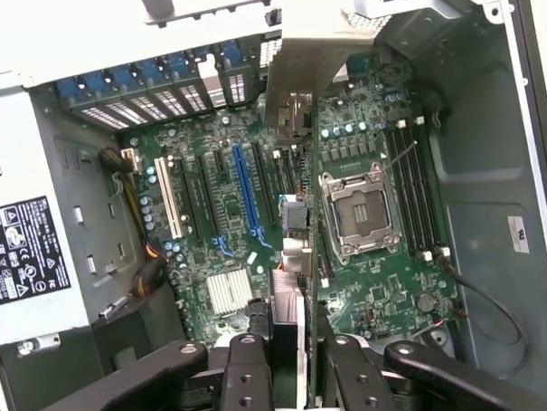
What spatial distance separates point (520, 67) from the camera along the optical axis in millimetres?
245

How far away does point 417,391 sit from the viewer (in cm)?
9.7

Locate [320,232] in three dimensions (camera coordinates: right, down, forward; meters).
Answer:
(0.051, 0.029, 0.390)

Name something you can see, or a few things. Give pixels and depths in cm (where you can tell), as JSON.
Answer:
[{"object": "gpu", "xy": [315, 224]}, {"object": "motherboard", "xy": [376, 288], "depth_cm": 39.7}, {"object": "empty processor socket", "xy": [358, 210], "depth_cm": 39.1}]

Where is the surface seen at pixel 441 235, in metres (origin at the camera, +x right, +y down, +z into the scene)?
(0.187, 0.034, 0.398)

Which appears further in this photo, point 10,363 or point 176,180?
point 176,180

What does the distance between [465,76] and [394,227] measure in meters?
0.163

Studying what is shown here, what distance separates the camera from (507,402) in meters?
0.077

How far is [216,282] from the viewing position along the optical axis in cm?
38.0

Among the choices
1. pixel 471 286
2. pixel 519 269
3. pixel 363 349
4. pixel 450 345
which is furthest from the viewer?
pixel 450 345

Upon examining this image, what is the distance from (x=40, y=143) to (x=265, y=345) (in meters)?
0.216

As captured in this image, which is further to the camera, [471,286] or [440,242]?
[440,242]

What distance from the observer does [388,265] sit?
39.7 centimetres

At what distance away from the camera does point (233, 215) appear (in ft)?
1.264

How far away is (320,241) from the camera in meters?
0.389

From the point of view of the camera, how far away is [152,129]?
37.9cm

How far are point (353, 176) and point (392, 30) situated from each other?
14.4 centimetres

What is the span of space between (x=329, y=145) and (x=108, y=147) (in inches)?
8.72
